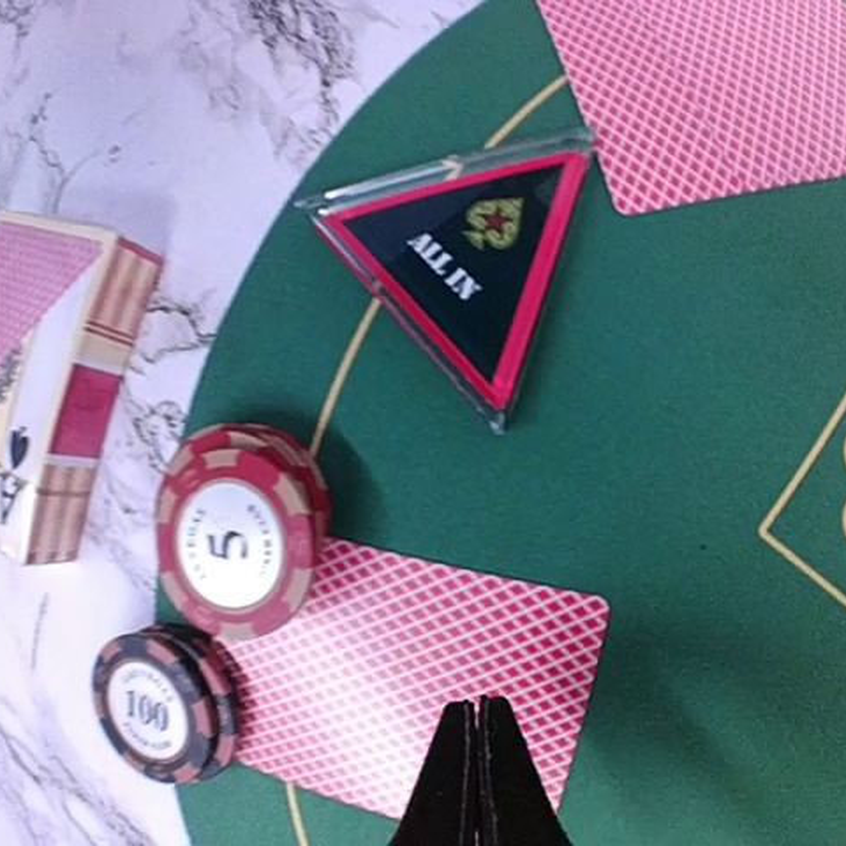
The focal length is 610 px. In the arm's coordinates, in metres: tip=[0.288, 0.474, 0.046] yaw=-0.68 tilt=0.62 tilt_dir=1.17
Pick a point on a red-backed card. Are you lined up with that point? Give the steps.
Red-backed card: at (397, 635)
Where the gripper would land if it went straight down: (500, 682)
Error right in the image ≈ -0.022 m
Error up in the image ≈ 0.009 m
Image right, in the arm's axes = (cos(yaw), sin(yaw)) = (cos(-0.68), sin(-0.68)) = (0.778, -0.629)
Image up, in the arm's axes = (-sin(yaw), cos(yaw)) = (0.629, 0.778)
Move = error right × image right + error up × image up = -0.022 × (0.778, -0.629) + 0.009 × (0.629, 0.778) = (-0.011, 0.021) m
New position = tip + move = (0.288, 0.474) + (-0.011, 0.021) = (0.277, 0.495) m
Length of the move = √((-0.011)² + 0.021²) = 0.024 m
Lined up (within 0.02 m)? 0.024 ≥ 0.02, so no
